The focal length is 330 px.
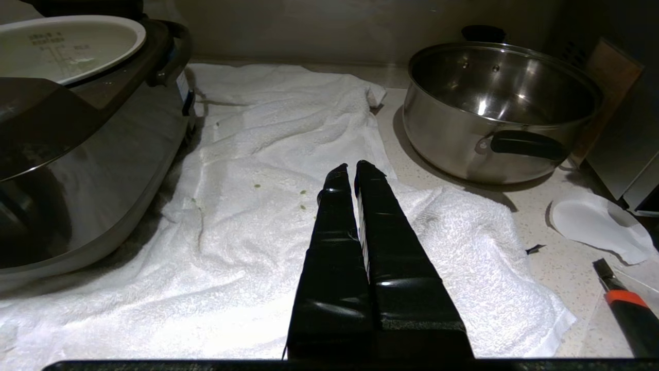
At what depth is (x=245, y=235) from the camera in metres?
0.387

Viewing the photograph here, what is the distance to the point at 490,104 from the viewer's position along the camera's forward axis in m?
0.549

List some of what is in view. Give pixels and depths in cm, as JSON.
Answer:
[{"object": "rumpled white towel", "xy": [267, 206], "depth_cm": 41.8}]

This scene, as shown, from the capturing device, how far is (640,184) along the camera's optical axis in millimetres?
389

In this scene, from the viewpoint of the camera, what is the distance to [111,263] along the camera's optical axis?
0.363 meters

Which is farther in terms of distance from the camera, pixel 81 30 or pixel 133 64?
pixel 81 30

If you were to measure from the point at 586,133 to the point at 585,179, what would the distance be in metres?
0.066

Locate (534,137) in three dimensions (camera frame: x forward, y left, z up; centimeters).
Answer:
(34.6, -21.6, 5.4)

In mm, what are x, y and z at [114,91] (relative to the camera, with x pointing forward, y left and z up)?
(313, 199, 91)

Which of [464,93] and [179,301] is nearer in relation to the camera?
[179,301]

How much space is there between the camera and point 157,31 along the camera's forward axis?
42.3 centimetres

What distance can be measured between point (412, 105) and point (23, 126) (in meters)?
0.414

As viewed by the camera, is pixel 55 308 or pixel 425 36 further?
pixel 425 36

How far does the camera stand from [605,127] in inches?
17.58

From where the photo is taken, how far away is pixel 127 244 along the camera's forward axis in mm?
380

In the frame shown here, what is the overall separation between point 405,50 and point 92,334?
25.45 inches

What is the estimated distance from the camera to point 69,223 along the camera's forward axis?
0.291 meters

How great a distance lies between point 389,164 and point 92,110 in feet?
1.172
